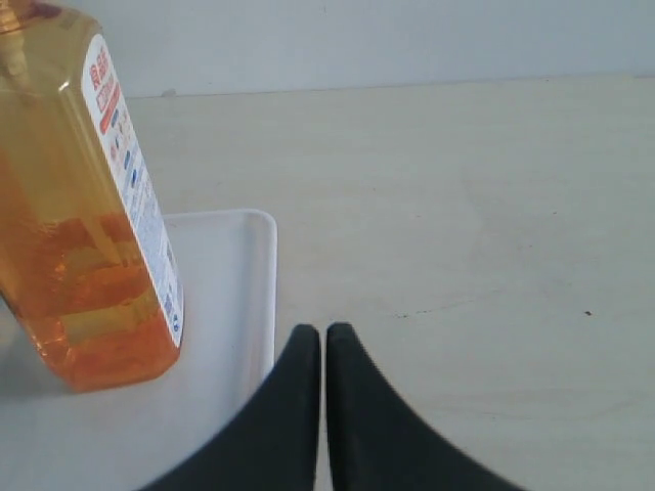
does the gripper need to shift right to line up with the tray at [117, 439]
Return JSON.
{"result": false}
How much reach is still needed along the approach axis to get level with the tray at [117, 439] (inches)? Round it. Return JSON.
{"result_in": 5}
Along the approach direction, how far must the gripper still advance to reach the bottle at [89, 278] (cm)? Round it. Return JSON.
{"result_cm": 13}
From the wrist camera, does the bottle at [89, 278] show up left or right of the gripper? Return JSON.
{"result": "left"}
